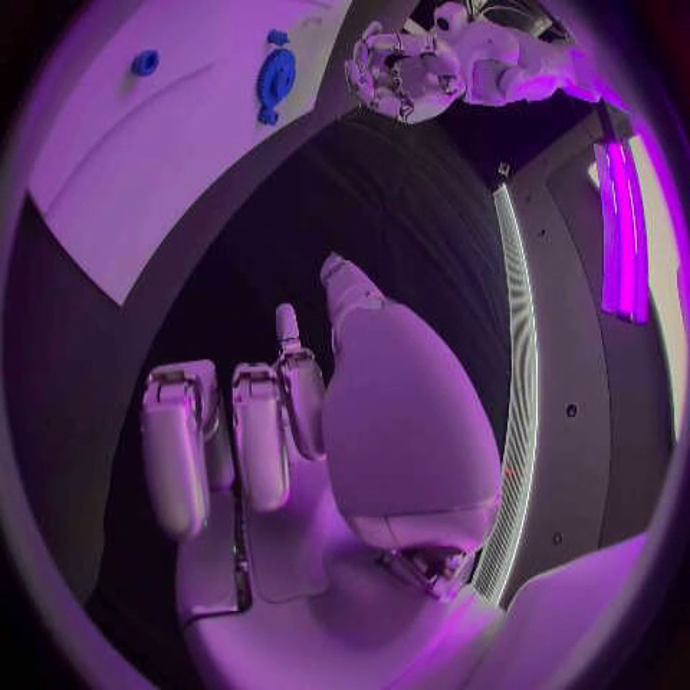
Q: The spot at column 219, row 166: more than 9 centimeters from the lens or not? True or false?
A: true
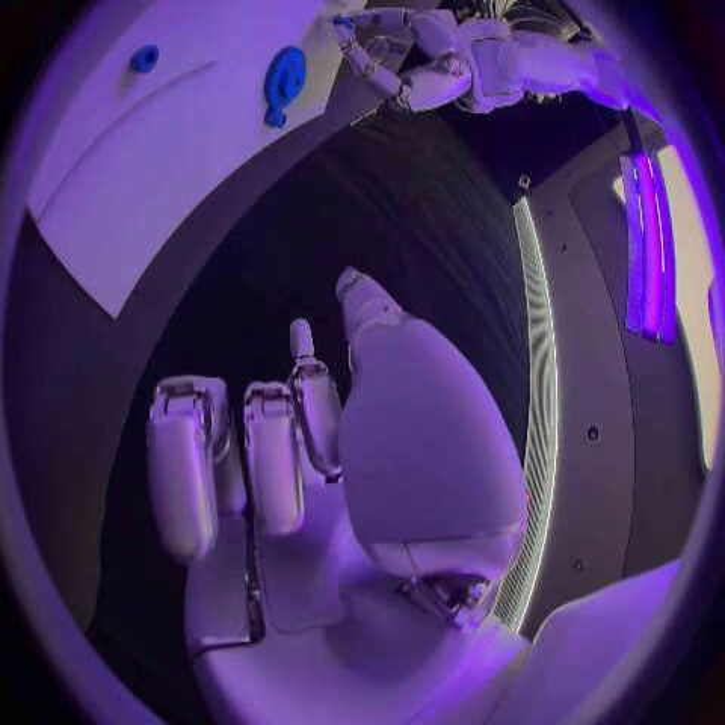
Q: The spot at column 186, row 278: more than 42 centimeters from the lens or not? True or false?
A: false
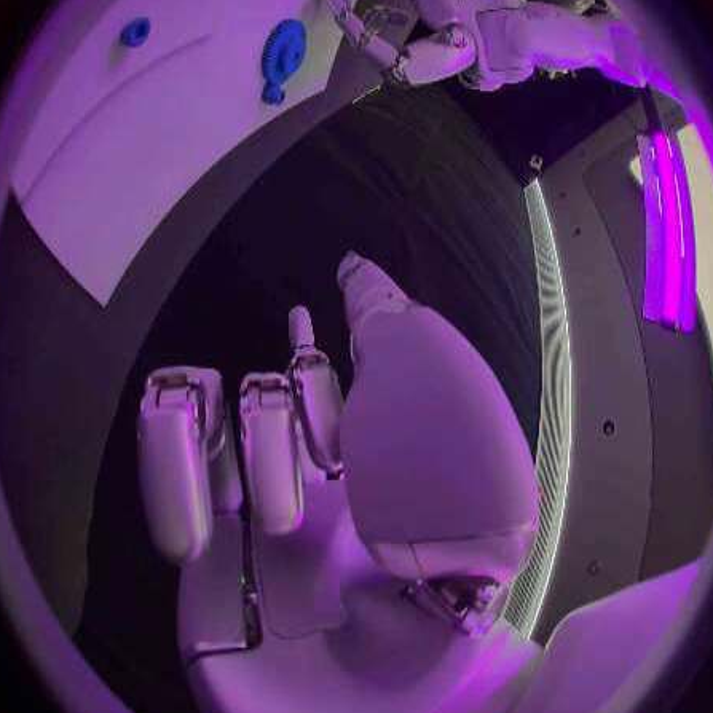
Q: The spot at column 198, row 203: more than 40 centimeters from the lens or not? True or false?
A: false
